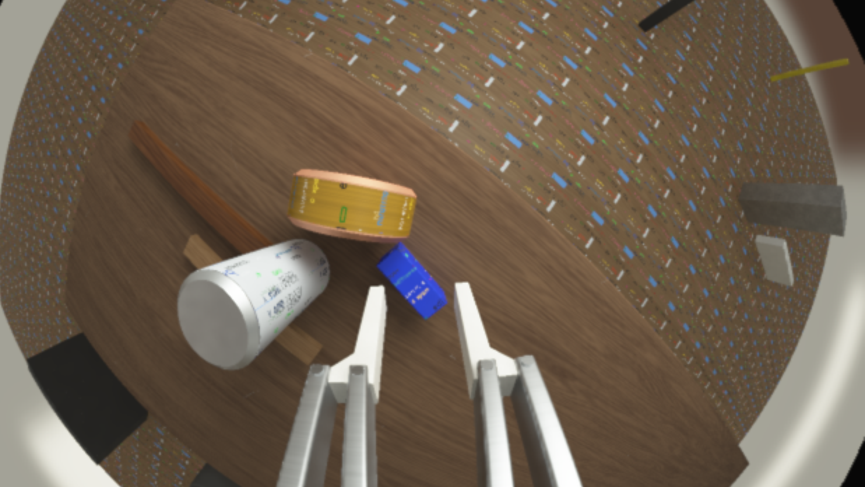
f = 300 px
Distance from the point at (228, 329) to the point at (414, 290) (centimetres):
13.1
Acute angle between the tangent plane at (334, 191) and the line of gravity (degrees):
87
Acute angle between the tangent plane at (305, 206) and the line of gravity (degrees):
62
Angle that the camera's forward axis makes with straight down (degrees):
8
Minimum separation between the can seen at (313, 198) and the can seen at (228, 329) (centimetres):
2.0
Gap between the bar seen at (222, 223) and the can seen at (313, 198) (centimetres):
4.9
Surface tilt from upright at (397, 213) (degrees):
37
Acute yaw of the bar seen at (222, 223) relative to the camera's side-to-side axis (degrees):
38
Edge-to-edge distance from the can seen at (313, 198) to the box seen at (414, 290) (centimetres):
0.6
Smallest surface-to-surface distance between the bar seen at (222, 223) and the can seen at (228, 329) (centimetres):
0.5
